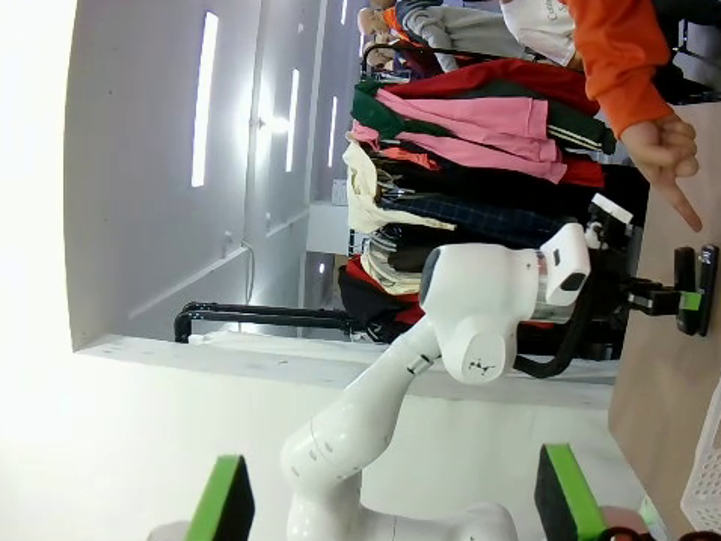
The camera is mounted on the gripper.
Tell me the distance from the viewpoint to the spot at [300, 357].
About 214 cm.

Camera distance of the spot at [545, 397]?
About 197 cm.

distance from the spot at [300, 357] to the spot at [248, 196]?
About 204 cm.

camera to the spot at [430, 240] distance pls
About 189 cm.

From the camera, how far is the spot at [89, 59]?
About 194 cm.

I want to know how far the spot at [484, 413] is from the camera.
About 193 cm.

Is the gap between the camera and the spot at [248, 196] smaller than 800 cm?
Yes.

